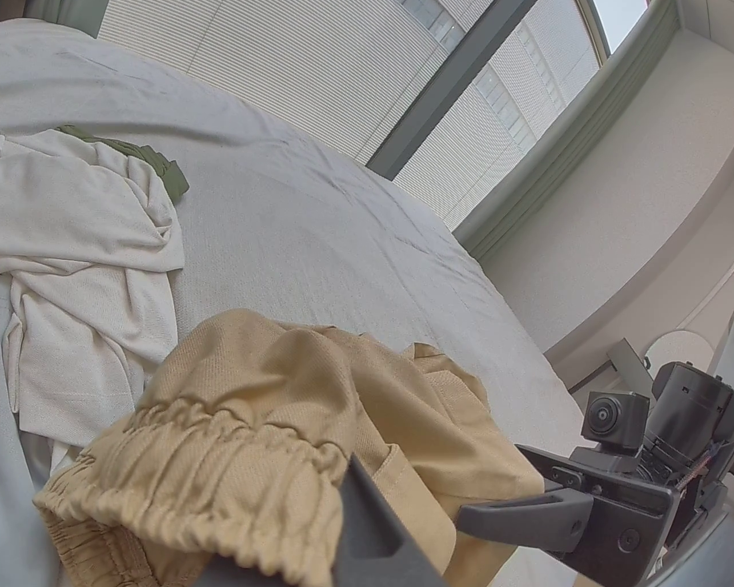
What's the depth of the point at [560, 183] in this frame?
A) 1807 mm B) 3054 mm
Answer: A)
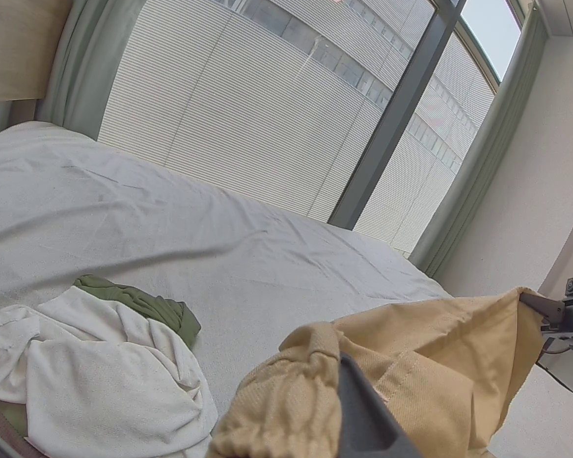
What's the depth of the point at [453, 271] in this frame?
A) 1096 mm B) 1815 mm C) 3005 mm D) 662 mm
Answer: B)
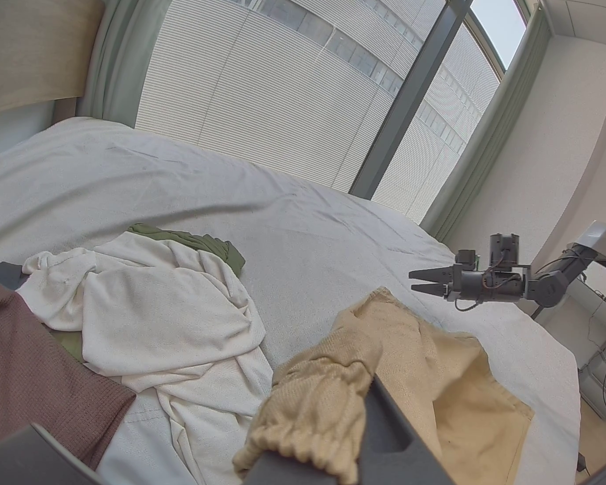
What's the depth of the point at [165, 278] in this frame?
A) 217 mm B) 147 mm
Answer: A)
